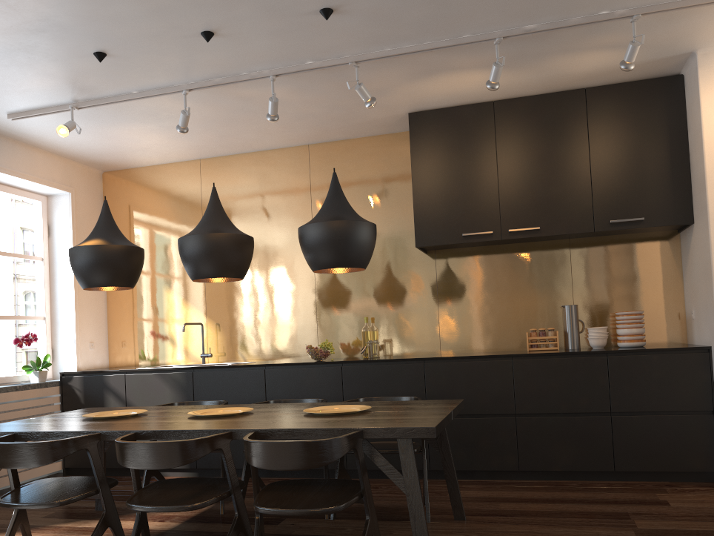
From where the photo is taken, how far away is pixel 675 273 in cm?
500

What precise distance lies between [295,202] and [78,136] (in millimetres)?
1841

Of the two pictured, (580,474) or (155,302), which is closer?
(580,474)

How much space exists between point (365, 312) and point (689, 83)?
2.93 metres

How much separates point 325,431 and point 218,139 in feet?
11.6

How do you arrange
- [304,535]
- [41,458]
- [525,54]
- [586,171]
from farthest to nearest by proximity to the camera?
[586,171], [525,54], [304,535], [41,458]

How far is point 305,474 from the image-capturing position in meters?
4.95

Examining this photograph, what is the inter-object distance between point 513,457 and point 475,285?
1475 mm

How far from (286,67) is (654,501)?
11.4 feet

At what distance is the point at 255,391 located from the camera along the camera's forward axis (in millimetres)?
5077

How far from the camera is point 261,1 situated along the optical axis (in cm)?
343

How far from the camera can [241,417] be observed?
3.35m

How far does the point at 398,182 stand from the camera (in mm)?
5649

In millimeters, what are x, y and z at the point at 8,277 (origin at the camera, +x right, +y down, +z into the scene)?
(-11055, 311, 20770)

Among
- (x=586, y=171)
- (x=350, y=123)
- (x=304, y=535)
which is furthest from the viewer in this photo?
(x=350, y=123)

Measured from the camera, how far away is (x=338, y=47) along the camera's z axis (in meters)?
4.01

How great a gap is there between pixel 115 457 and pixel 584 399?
375 cm

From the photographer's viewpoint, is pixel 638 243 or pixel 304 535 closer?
pixel 304 535

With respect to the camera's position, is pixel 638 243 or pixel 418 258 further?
pixel 418 258

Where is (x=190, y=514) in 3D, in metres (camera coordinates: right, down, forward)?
(-1.04, 1.55, 4.02)

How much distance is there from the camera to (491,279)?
17.6 feet

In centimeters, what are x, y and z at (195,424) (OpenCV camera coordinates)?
(-78, 76, 313)

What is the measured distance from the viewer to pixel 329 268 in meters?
3.29
